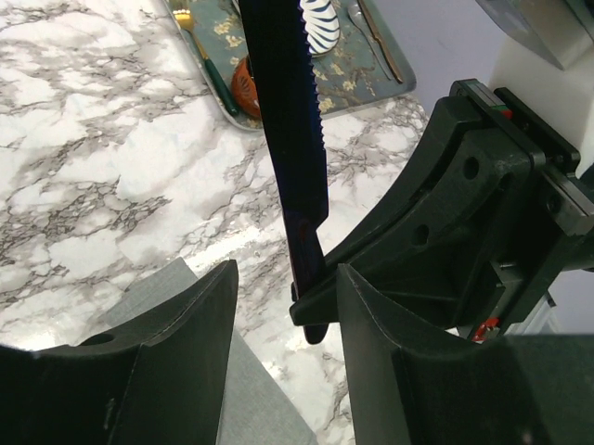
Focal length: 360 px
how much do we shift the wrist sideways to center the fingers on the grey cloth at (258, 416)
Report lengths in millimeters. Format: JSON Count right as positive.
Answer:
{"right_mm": -35}
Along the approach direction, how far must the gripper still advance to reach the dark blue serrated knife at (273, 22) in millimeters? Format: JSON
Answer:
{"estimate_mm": 25}
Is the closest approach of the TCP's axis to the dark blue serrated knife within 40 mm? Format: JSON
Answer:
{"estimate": false}
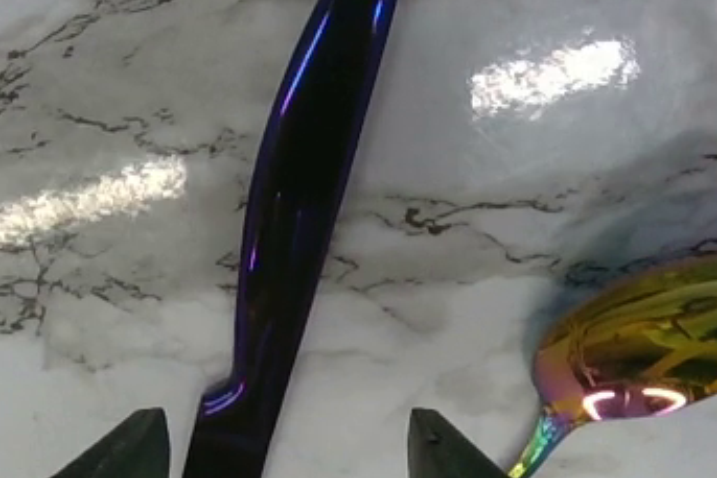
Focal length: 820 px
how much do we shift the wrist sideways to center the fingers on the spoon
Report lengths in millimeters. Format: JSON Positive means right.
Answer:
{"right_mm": 74}
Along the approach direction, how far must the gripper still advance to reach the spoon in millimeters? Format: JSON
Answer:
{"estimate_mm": 14}
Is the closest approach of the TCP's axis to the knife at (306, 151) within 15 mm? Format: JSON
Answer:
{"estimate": false}
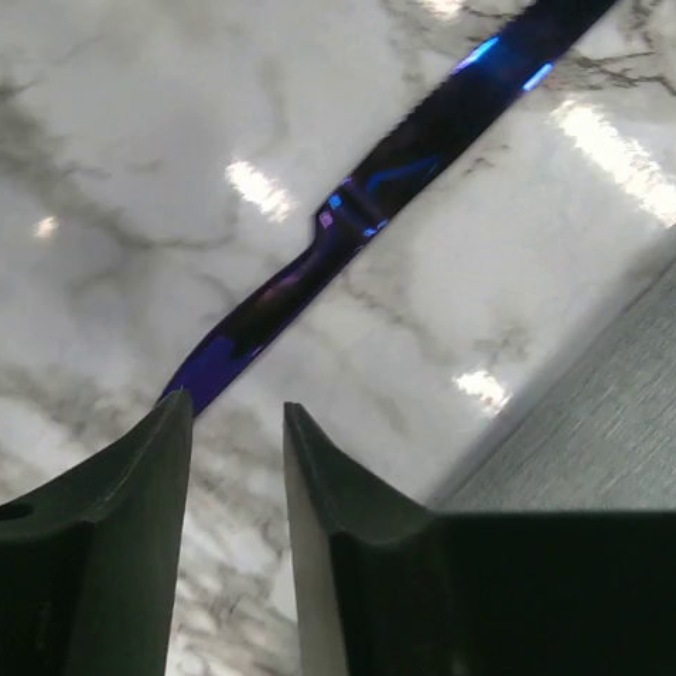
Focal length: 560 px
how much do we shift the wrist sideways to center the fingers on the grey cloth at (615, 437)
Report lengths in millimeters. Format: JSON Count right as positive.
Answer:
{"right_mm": 107}
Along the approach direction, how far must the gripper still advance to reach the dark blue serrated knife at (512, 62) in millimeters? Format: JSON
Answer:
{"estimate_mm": 78}
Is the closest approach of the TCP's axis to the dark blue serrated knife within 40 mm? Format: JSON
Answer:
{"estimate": false}
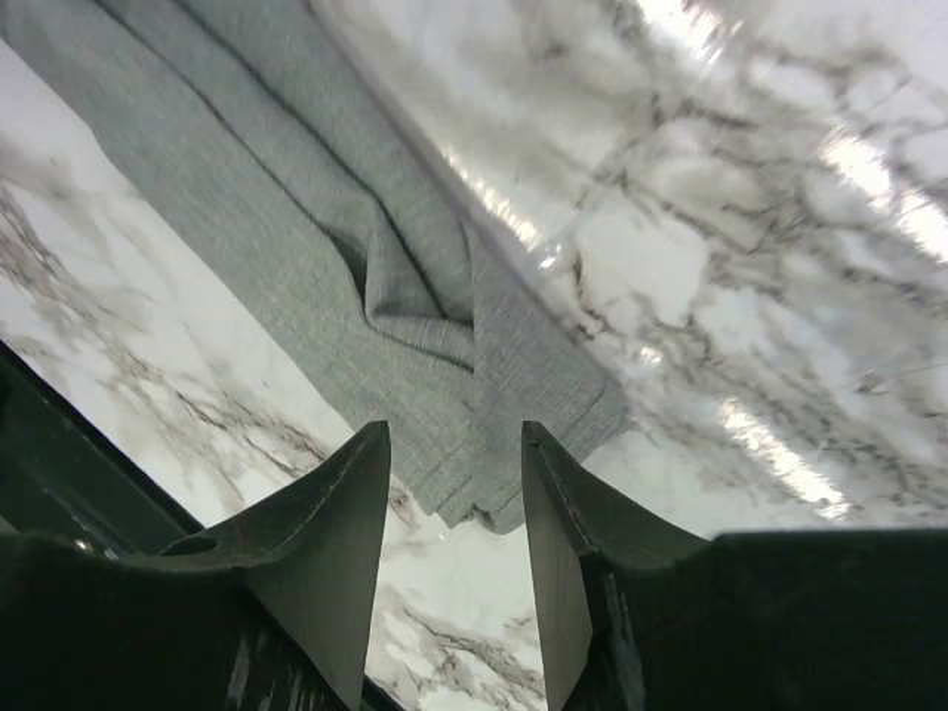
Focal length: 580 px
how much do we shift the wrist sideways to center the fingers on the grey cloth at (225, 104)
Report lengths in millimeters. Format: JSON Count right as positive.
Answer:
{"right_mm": -77}
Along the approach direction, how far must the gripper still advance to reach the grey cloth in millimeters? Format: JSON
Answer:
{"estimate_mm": 107}
